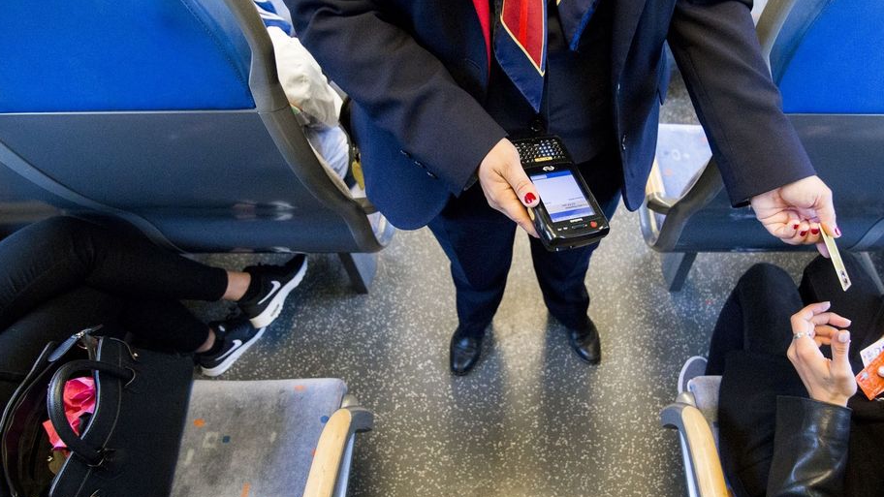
<question>Checking: how far is the black leather jacket sleeve from my camera right now, in m? Tell me briefly.</question>
<answer>It's 1.03 metres away.</answer>
<question>Checking: how far is the point at (416, 283) from my camera right now, in m? Tell me briefly.</question>
<answer>It's 1.95 metres away.</answer>
<question>Checking: how far is the navy trousers from my camera right now, in m? Tell me briefly.</question>
<answer>It's 1.35 metres away.</answer>
